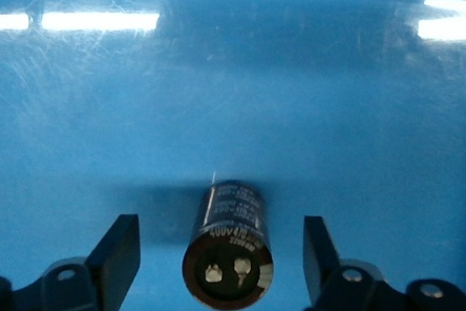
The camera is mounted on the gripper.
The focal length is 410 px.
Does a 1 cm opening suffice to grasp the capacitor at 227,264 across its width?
No.
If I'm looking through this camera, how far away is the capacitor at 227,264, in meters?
Roughly 0.133 m from the viewpoint.
